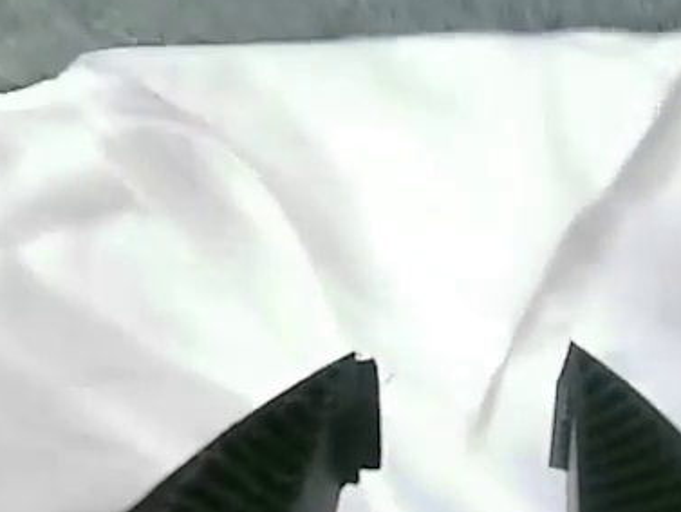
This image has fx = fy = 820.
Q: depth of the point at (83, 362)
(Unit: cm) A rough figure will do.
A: 22 centimetres
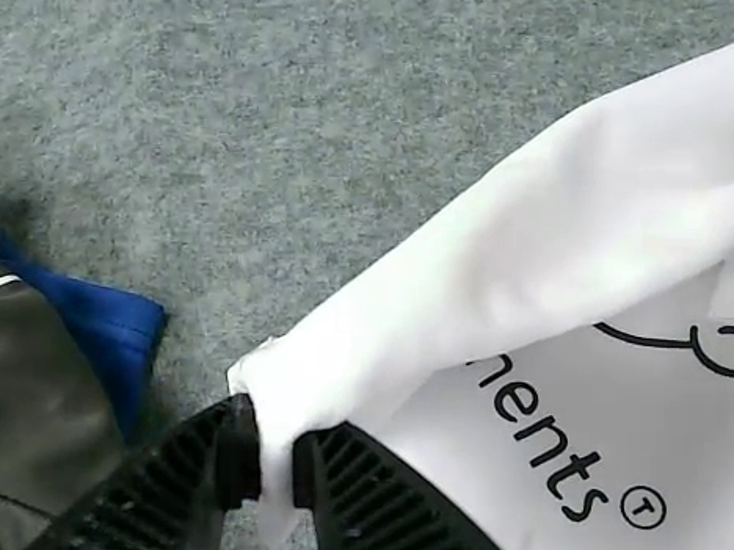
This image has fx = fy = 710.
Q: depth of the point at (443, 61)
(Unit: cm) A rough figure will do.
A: 27 centimetres
